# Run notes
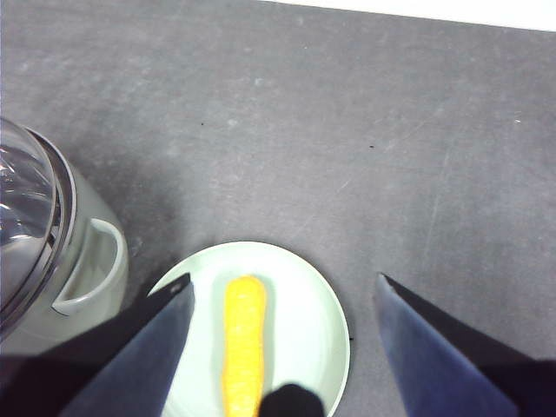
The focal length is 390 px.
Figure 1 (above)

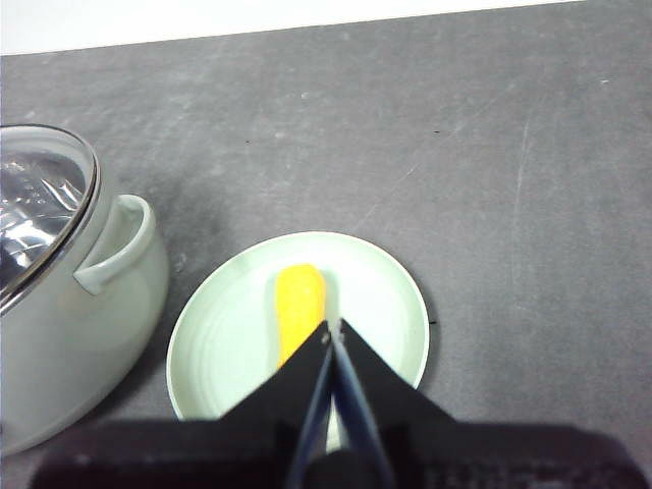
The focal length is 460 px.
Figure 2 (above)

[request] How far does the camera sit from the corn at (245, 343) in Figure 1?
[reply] 13.3 inches
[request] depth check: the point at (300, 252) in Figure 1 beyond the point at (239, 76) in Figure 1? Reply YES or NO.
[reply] NO
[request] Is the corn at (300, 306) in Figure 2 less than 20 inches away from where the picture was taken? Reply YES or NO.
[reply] YES
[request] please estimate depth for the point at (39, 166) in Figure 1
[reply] 13.6 inches
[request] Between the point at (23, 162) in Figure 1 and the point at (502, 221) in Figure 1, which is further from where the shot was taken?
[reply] the point at (502, 221) in Figure 1
